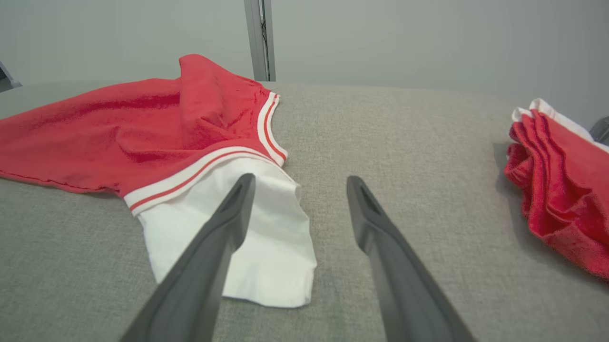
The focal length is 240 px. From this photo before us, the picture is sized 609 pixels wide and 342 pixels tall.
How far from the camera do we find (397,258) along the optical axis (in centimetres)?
6.8

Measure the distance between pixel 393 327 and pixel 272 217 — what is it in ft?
0.332

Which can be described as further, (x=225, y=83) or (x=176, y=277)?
(x=225, y=83)

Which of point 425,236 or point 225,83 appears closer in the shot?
point 425,236

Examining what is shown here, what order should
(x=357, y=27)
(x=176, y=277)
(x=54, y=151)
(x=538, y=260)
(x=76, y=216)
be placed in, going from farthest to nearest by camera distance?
(x=357, y=27)
(x=54, y=151)
(x=76, y=216)
(x=538, y=260)
(x=176, y=277)

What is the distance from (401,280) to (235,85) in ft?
1.043

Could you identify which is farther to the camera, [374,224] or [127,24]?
[127,24]

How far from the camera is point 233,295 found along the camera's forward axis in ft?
0.448

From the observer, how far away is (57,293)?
0.137 meters

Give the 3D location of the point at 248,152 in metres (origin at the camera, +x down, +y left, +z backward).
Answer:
(-0.011, 0.038, -0.163)

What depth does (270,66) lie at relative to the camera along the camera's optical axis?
2.287ft

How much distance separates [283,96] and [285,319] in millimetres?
290

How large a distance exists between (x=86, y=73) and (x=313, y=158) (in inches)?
37.51

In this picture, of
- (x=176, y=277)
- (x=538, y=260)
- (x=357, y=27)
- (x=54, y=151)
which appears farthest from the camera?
(x=357, y=27)

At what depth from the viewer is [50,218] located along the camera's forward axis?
0.175 metres

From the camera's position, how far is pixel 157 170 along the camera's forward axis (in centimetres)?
19.3

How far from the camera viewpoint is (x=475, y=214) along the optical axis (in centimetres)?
17.9

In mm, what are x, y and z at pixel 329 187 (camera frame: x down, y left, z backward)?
(16, -23, -198)

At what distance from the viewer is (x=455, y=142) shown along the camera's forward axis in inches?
9.89

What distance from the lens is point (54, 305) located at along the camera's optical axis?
0.133 m

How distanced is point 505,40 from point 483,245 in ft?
2.188

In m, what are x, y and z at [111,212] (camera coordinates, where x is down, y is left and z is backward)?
(0.034, 0.151, -0.181)

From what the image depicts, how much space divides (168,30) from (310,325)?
79.7 centimetres
